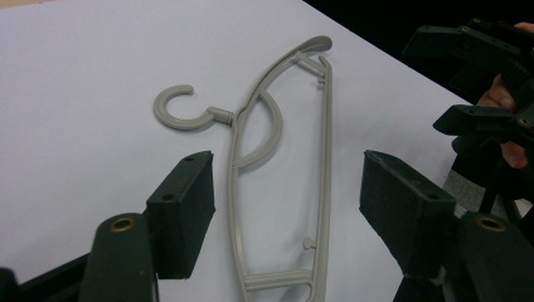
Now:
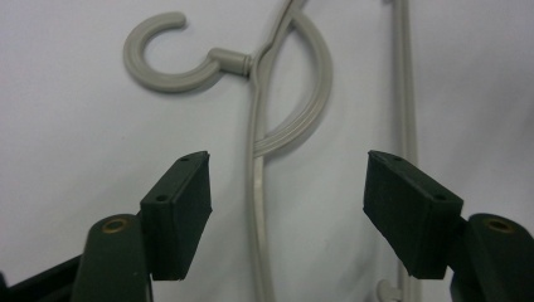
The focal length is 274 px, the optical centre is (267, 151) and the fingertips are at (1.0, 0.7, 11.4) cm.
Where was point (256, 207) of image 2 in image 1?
[233, 201]
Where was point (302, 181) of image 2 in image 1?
[262, 187]
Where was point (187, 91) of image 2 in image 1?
[191, 130]
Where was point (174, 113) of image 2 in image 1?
[182, 142]
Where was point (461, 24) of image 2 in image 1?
[365, 104]
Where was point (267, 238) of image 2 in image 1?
[239, 221]
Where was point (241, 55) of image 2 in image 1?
[227, 112]
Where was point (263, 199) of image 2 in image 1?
[238, 196]
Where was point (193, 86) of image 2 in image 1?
[196, 127]
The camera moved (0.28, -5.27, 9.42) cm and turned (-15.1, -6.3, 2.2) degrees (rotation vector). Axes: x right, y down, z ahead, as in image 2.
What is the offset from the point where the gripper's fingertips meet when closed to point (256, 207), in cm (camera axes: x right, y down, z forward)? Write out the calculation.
Same point in image 1: (233, 201)
Lens distortion: small
Corrected for the turn = (233, 201) rotated by (15.1, 6.3, -2.2) degrees = (264, 129)
Disparity in y = 129 - 207 = -78 px
Pixels from centre = 129 - 151 = -22 px
Depth = (focal length * move down - pixels from centre * move ahead) / disparity = (274 * (-5.27) - (-22) * 9.42) / (-78) = (-1443.98 - (-207.24)) / (-78) = -1236.74 / (-78) = 15.9 cm
Right of the camera = (x - centre x) * depth / focal length = (256 - 267) * 15.9 / 274 = -0.6 cm
Down from the camera = (y - centre y) * depth / focal length = (207 - 151) * 15.9 / 274 = 3.2 cm
Offset = (right, down, depth) - fingertips = (-0.6, 3.2, 15.9) - (1.0, 0.7, 11.4) = (-1.6, 2.5, 4.5) cm
Between the fingers? no
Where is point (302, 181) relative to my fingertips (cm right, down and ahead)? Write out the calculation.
Same point in image 1: (262, 187)
Lens distortion: small
Corrected for the turn = (262, 187) rotated by (15.1, 6.3, -2.2) degrees = (292, 114)
Disparity in y = 114 - 181 = -67 px
Pixels from centre = 114 - 151 = -37 px
Depth = (focal length * move down - pixels from centre * move ahead) / disparity = (274 * (-5.27) - (-37) * 9.42) / (-67) = (-1443.98 - (-348.54)) / (-67) = -1095.44 / (-67) = 16.3 cm
Right of the camera = (x - centre x) * depth / focal length = (302 - 267) * 16.3 / 274 = 2.1 cm
Down from the camera = (y - centre y) * depth / focal length = (181 - 151) * 16.3 / 274 = 1.8 cm
Offset = (right, down, depth) - fingertips = (2.1, 1.8, 16.3) - (1.0, 0.7, 11.4) = (1.1, 1.1, 4.9) cm
Between the fingers? no
